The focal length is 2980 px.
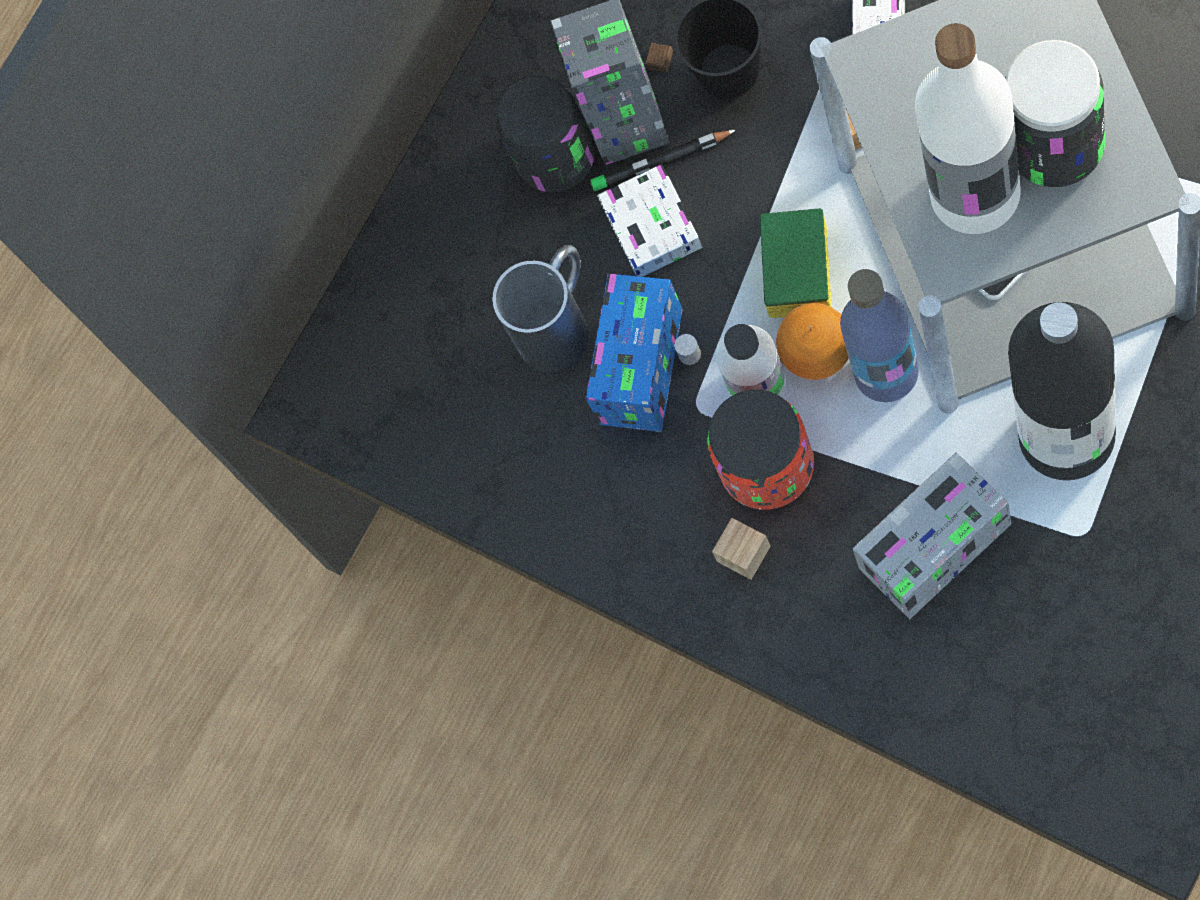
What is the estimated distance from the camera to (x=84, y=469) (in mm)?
3557

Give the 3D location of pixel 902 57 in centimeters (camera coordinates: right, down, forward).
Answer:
(26.0, -33.8, 256.8)

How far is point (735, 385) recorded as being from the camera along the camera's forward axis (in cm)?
271.2

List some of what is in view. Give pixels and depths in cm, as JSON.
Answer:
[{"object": "box", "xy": [634, 352], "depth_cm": 272.6}, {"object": "marker", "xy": [658, 160], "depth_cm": 285.5}]

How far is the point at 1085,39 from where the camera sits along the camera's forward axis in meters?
2.544

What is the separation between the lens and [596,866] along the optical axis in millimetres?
3310

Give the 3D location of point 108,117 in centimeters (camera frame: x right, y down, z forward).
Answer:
(-41.2, -27.9, 250.3)

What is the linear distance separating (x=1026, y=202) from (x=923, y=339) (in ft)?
0.912

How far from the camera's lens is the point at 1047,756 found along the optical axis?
2635mm

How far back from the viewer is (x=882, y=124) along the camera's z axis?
2552mm

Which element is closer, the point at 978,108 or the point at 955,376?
the point at 978,108

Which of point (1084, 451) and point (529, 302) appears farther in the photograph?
point (529, 302)

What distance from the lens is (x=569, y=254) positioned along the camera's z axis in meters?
2.763

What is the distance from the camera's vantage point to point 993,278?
2494 millimetres

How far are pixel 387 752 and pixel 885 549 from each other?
933mm

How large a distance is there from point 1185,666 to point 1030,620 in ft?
0.466

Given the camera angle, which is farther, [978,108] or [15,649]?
[15,649]

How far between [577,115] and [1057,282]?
0.473m
